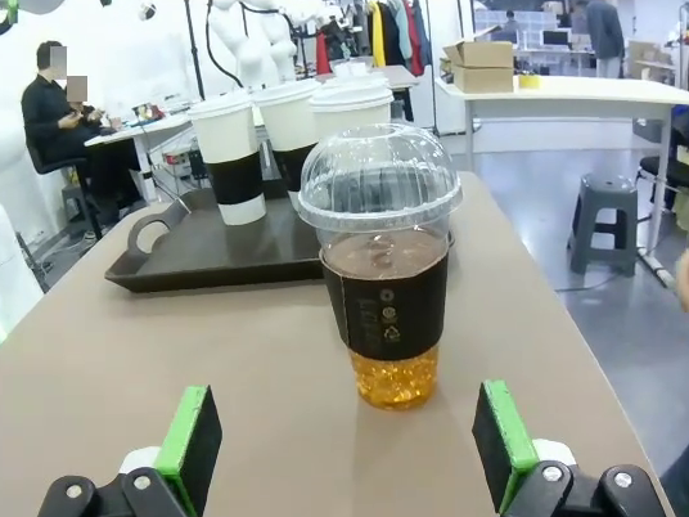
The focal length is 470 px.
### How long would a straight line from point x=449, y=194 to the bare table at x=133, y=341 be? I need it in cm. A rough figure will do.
around 33 cm

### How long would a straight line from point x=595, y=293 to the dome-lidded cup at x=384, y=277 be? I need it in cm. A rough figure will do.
around 193 cm

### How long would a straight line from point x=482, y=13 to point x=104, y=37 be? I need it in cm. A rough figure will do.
around 425 cm

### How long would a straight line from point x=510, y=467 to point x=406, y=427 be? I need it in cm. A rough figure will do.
around 20 cm

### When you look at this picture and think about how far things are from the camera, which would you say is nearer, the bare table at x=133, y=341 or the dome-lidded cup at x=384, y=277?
the dome-lidded cup

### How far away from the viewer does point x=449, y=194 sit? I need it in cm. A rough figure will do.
around 23 cm

